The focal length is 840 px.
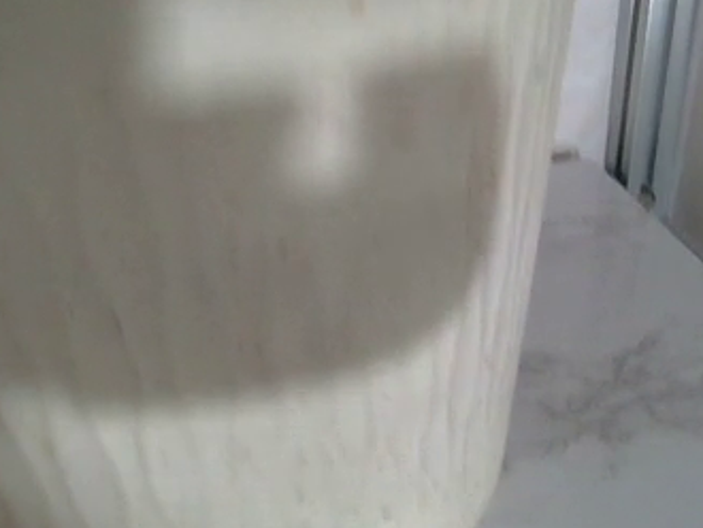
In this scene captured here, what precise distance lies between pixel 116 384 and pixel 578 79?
0.424 m

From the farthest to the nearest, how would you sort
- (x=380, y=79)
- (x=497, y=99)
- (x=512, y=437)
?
1. (x=512, y=437)
2. (x=497, y=99)
3. (x=380, y=79)

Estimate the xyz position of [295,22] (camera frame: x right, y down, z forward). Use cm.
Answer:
(-0.9, -4.1, 14.2)

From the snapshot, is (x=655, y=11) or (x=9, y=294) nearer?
(x=9, y=294)

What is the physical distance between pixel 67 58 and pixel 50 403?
0.258ft

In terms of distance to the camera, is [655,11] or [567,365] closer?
[567,365]

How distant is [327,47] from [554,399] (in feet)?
0.771

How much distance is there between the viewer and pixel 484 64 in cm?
17.1

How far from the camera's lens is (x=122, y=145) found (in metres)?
0.145

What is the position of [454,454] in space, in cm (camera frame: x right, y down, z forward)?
(3.0, 5.5, 24.3)

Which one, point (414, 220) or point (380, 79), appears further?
point (414, 220)

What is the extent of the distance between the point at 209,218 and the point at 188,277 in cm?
1.4

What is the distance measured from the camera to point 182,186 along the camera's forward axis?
0.153 meters

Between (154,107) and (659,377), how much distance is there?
276 millimetres

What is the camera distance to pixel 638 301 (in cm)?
40.1

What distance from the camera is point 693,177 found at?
0.506 meters

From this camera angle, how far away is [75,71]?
0.447ft

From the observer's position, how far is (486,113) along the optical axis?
0.180 metres

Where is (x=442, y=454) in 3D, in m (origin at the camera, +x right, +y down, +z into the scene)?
(0.026, 0.054, 0.237)

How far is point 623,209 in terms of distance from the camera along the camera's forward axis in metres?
0.477

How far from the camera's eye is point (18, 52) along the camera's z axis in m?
0.133

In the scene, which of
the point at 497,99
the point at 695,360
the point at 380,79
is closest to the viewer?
the point at 380,79

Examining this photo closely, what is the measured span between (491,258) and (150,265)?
0.292ft
